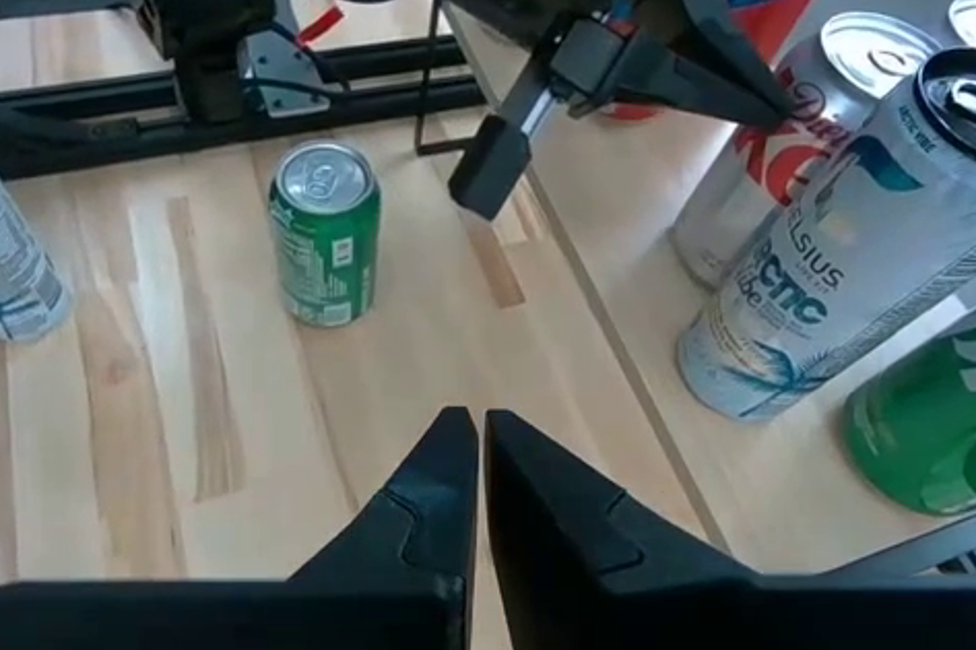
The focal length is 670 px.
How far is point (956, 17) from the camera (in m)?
0.267
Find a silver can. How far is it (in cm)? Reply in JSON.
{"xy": [842, 67], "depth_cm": 23.9}
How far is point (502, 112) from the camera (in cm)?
24.9
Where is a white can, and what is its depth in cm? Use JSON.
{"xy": [962, 170], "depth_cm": 17.5}
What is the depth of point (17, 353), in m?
0.432
